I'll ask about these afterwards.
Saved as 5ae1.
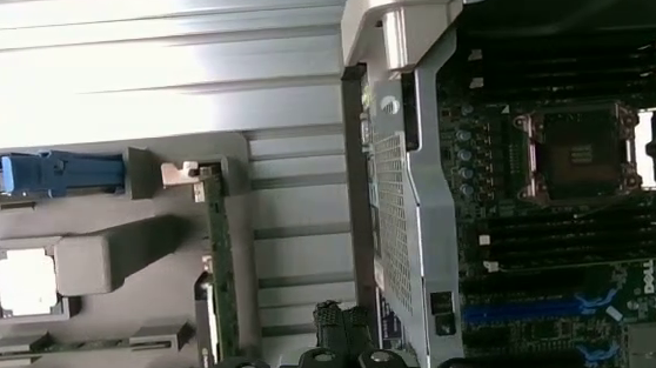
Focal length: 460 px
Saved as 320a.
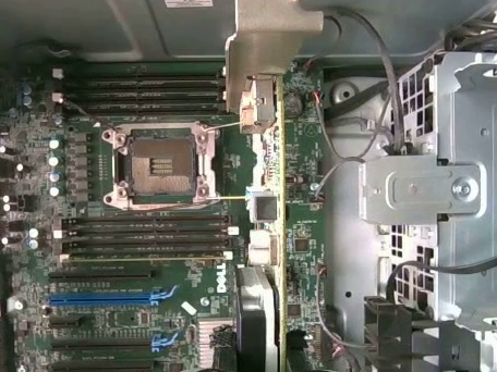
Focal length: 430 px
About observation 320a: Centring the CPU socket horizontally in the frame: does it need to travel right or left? right
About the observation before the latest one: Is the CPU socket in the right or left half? right
